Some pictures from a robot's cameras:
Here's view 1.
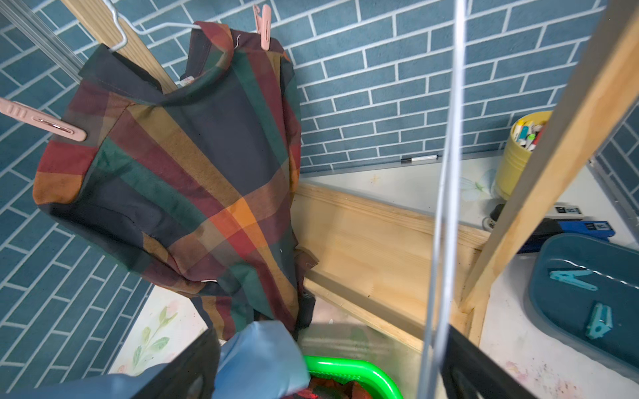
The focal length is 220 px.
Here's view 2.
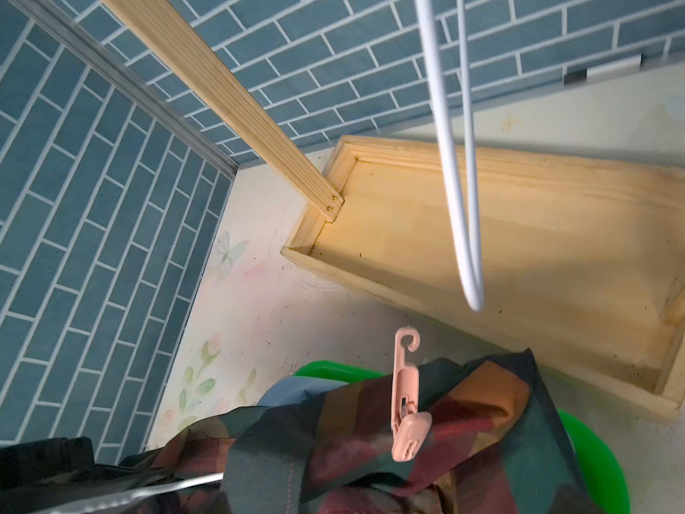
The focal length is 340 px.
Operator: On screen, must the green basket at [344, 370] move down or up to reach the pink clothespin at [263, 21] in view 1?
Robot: up
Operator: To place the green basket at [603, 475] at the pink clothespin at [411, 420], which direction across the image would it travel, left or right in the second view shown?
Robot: left
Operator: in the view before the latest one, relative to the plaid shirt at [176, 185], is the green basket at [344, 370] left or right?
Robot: right
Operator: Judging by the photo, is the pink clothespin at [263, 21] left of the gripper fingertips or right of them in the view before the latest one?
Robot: left
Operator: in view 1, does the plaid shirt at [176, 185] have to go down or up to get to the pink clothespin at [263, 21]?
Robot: up
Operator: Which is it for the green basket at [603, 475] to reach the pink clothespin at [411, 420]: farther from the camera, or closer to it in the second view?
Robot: closer
